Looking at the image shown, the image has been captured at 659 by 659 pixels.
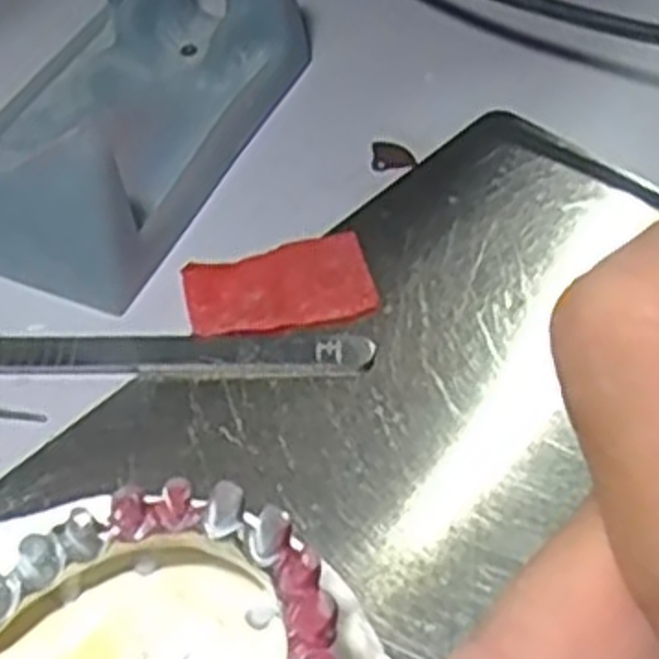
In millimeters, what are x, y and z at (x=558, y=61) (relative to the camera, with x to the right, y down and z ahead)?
(66, -78, 305)

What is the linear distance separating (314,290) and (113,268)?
46 millimetres

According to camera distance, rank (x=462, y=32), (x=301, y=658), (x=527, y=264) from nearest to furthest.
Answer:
1. (x=301, y=658)
2. (x=527, y=264)
3. (x=462, y=32)

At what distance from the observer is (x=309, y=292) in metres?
0.244

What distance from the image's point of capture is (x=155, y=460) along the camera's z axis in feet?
0.703

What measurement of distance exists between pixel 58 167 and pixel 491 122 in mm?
123

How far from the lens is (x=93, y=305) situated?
0.793ft

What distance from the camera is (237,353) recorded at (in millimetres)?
230

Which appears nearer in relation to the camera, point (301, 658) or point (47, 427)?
point (301, 658)

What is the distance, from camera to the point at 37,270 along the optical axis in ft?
0.798

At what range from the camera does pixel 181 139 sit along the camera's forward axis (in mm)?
270

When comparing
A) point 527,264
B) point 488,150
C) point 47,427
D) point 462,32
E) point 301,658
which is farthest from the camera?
point 462,32

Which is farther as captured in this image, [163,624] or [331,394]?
[331,394]

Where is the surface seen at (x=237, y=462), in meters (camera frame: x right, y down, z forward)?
(-0.019, 0.027, 0.214)

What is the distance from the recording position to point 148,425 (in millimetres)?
221

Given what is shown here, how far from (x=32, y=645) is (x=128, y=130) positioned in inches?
6.46

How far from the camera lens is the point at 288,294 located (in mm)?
243

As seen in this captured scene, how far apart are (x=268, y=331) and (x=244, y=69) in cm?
8.7

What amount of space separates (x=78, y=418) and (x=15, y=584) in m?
0.089

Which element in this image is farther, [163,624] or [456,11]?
[456,11]

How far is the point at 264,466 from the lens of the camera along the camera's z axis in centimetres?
21.3

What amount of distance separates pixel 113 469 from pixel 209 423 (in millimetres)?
22

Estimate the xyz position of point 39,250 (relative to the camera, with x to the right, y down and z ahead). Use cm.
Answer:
(-6.7, -1.8, 23.9)
